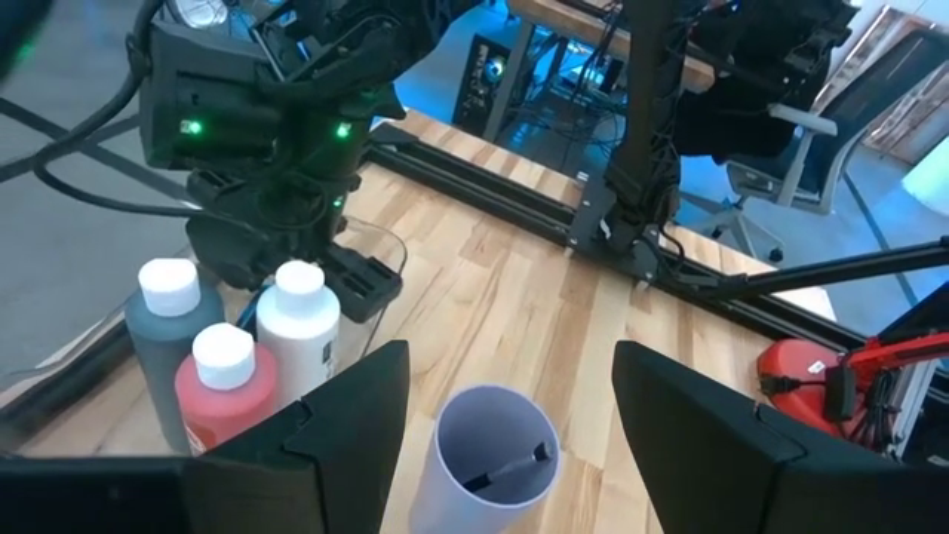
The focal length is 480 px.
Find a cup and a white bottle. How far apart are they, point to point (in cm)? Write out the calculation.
Cup: pixel (493, 424), depth ≈ 32.0 cm
White bottle: pixel (298, 306), depth ≈ 27.8 cm
Difference across the image ≈ 14.0 cm
Depth difference = 32.0 - 27.8 = 4.2 cm
Distance = sqrt(difference across the image^2 + depth difference^2) = sqrt(14.0^2 + 4.2^2) = 14.6 cm
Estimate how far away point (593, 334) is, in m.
0.55
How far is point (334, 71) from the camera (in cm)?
27.0
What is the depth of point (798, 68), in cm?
141.7
